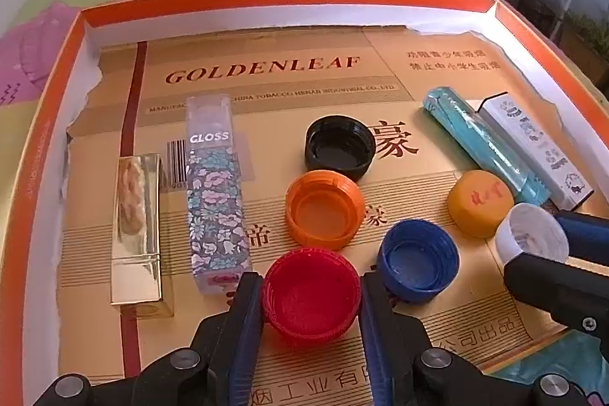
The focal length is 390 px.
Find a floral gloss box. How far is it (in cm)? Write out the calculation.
Location: (214, 192)
Opposite edges: (186, 196), (241, 192)
Span in the image = √((241 − 186)² + (196 − 192)²) = 55 px
Actual span ≈ 2.0 cm
Distance = focal length × actual span / span in the image = 390 × 2.0 / 55 = 14.2 cm
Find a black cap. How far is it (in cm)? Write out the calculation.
Location: (339, 148)
Opposite edges: (305, 138), (374, 154)
Span in the image = √((374 − 305)² + (154 − 138)²) = 71 px
Actual span ≈ 3.1 cm
Distance = focal length × actual span / span in the image = 390 × 3.1 / 71 = 17.0 cm
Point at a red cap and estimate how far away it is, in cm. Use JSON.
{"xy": [312, 307], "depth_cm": 12.2}
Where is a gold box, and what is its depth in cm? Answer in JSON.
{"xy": [138, 230], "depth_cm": 12.5}
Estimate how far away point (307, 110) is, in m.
0.194
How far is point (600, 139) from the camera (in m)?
0.193
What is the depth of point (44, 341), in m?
0.107
